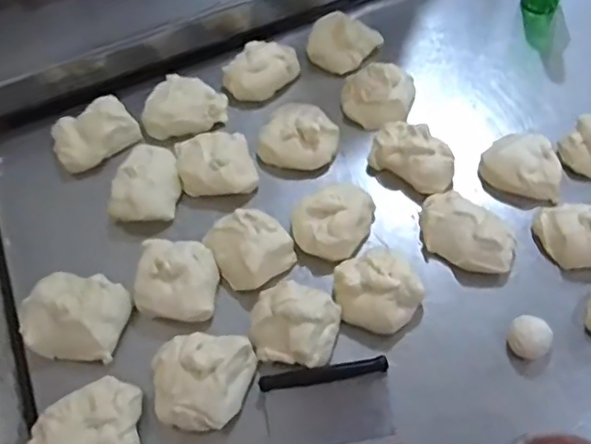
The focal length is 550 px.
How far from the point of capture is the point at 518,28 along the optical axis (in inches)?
38.71

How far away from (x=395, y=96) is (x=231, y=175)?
0.289 metres

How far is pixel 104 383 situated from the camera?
70.9 cm

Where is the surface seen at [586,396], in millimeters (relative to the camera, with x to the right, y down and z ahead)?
(360, 216, 633)

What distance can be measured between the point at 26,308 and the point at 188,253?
216mm

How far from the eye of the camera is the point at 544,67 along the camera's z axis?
92.7 centimetres

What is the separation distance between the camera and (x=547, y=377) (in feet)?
2.145

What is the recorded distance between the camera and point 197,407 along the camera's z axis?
671mm

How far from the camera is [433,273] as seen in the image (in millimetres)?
756

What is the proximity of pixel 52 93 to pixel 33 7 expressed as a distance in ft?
0.616

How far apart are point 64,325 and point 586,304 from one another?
2.251 ft

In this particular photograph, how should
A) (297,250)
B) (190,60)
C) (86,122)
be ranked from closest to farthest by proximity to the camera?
(297,250) < (86,122) < (190,60)

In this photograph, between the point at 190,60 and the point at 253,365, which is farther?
the point at 190,60

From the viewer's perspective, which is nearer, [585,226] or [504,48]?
[585,226]

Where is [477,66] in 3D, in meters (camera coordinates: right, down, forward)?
(0.328, -0.278, 0.959)

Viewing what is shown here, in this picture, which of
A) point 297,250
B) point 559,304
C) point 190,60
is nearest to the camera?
point 559,304

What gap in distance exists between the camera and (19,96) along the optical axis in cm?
97.4

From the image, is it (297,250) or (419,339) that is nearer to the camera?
(419,339)

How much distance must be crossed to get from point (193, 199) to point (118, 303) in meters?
0.196

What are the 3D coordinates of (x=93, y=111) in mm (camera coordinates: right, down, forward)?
(-309, -172, 922)

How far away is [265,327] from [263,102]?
422 millimetres

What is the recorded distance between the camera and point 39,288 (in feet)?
2.539

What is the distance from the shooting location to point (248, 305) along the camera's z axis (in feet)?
2.515
